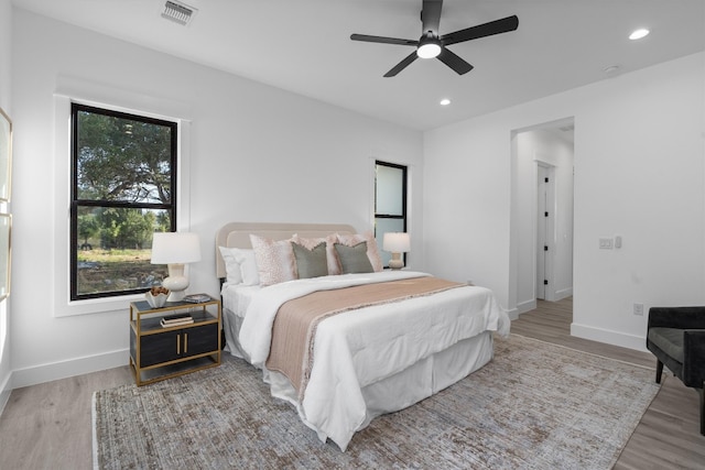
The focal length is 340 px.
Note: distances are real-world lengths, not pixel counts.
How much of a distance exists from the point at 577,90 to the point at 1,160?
533cm

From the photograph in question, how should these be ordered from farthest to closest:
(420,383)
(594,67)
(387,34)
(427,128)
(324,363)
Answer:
(427,128) → (594,67) → (387,34) → (420,383) → (324,363)

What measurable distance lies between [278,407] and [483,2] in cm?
319

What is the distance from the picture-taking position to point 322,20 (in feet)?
8.80

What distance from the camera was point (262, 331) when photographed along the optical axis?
2455 mm

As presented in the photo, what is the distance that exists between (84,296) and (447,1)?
372cm

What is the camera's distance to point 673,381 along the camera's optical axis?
2.76 m

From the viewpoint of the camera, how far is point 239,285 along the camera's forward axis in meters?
3.32

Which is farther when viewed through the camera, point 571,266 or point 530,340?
point 571,266

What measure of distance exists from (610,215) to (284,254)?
3.52m

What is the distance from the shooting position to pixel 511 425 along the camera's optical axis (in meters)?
2.14

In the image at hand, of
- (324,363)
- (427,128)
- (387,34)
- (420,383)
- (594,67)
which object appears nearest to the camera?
(324,363)

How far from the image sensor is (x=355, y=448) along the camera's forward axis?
190 centimetres

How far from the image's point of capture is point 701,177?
3150 millimetres

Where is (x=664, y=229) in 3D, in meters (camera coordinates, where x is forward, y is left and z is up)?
(3.35, -3.08, 0.05)

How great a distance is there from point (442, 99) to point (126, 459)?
4.51 metres

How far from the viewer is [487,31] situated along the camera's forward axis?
231 centimetres

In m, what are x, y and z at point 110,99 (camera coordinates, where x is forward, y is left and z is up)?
(2.94, 2.09, 1.17)

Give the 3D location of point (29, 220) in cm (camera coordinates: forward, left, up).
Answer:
(264, 251, 11)

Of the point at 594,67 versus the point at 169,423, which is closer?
the point at 169,423

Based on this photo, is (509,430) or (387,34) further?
(387,34)

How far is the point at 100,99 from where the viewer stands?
114 inches

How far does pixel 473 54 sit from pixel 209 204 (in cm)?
296
